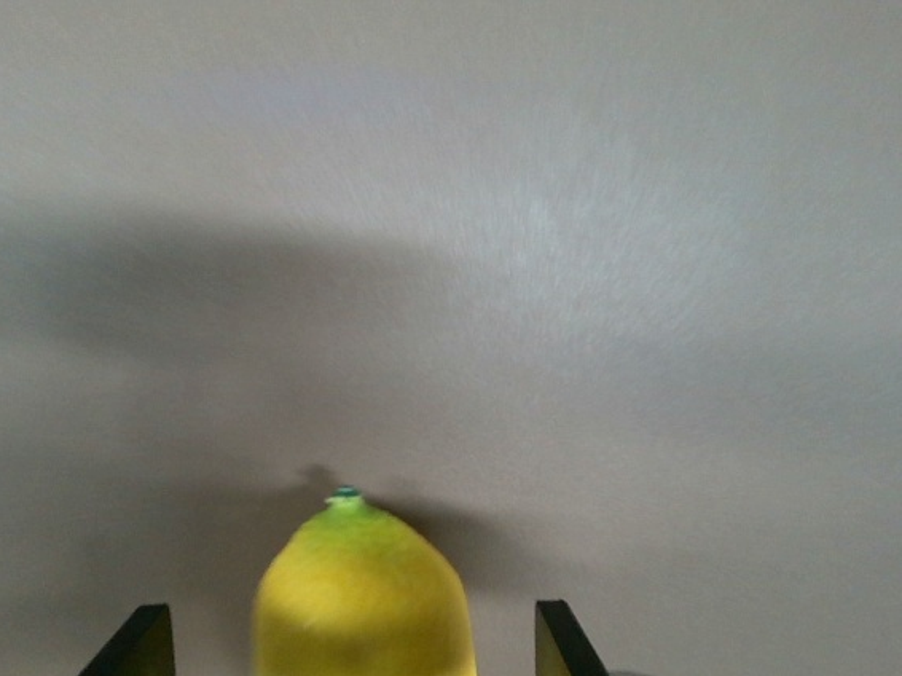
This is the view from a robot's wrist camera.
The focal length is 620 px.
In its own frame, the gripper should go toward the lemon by 0.4cm right and 0.0cm down.
